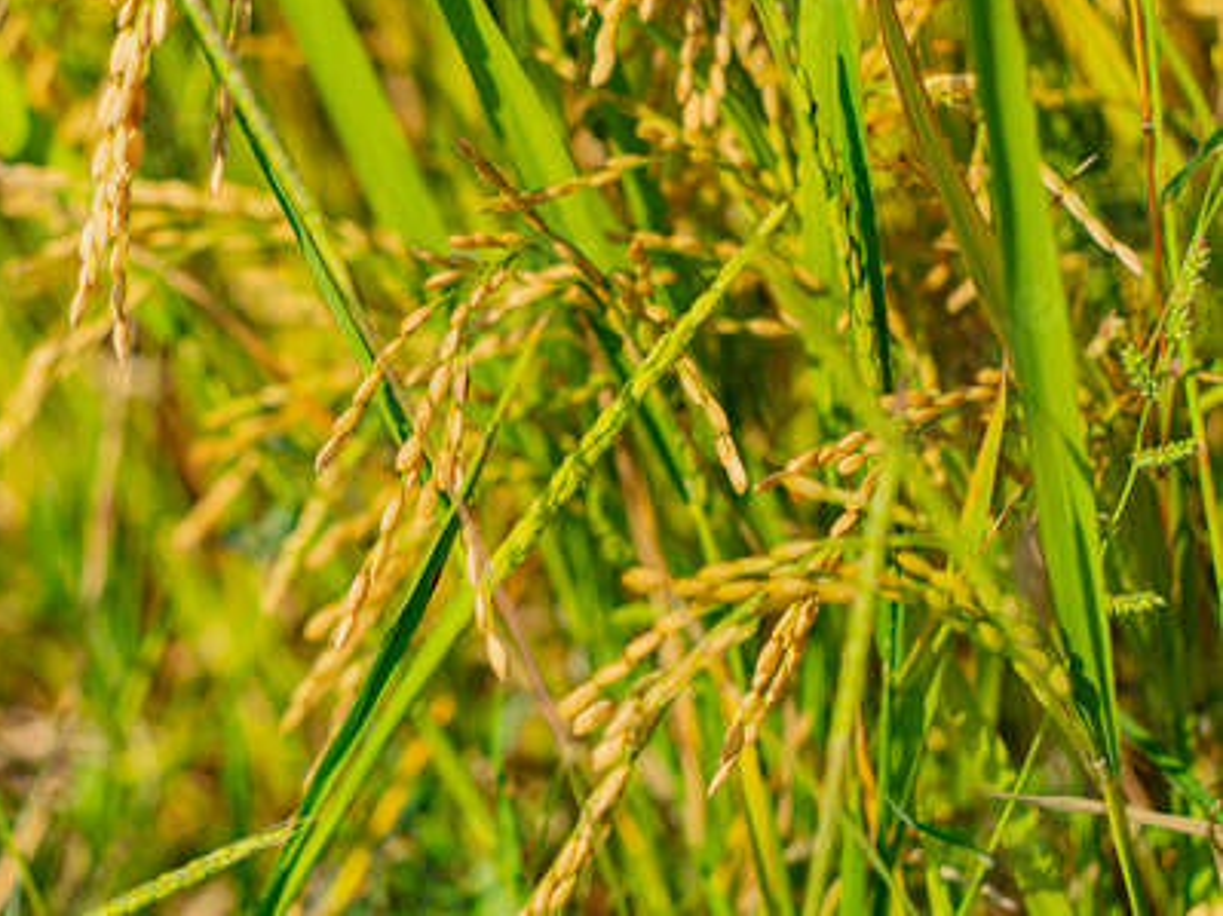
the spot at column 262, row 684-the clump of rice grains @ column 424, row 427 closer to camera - the clump of rice grains @ column 424, row 427
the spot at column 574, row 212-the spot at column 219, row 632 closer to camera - the spot at column 574, row 212
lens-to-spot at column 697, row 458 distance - 47 cm
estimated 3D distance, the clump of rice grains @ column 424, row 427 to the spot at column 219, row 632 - 36 cm
